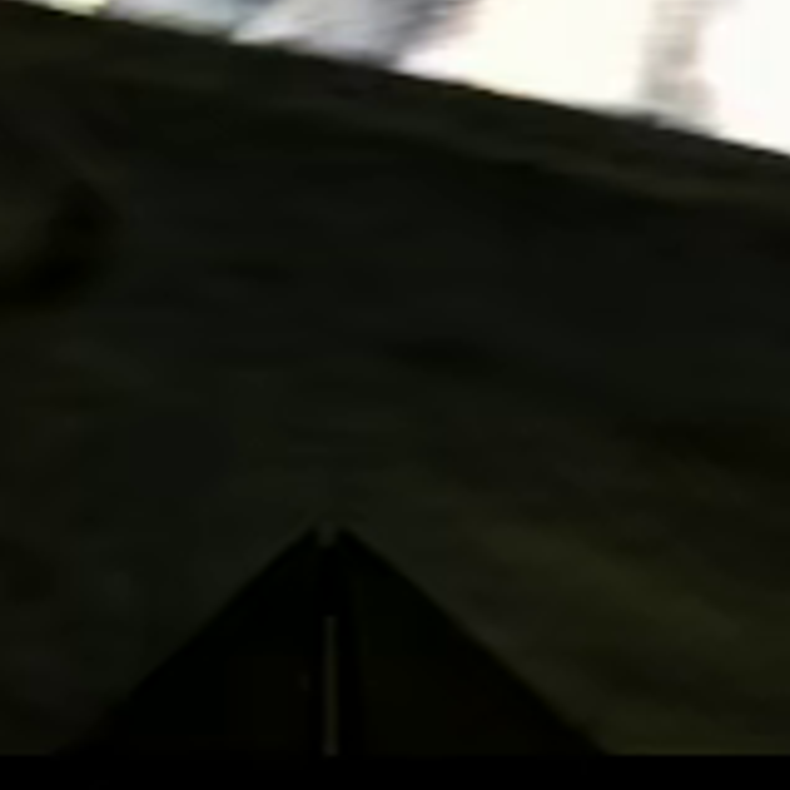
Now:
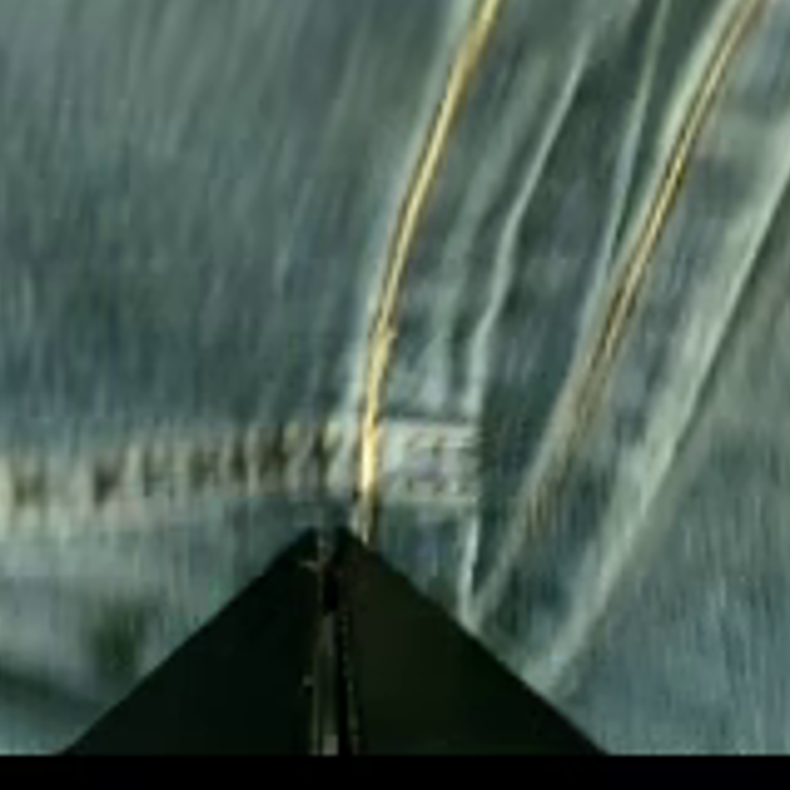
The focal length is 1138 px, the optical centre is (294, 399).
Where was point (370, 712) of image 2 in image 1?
on the gripper
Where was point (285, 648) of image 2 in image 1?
on the gripper
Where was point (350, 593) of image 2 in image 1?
on the gripper
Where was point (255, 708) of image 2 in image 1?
on the gripper
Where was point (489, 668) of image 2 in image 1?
on the gripper
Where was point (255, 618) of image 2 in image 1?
on the gripper
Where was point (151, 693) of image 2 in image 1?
on the gripper
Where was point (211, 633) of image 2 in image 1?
on the gripper
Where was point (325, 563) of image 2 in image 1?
on the gripper
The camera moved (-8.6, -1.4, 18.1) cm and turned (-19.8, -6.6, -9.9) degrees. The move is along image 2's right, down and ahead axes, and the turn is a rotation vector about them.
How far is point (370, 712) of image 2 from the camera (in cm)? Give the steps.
Match in image 1: it moves with the camera, so can't triangulate
Depth by eye ≈ 12.8 cm
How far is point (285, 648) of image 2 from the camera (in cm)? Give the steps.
Match in image 1: it moves with the camera, so can't triangulate
Depth by eye ≈ 14.7 cm
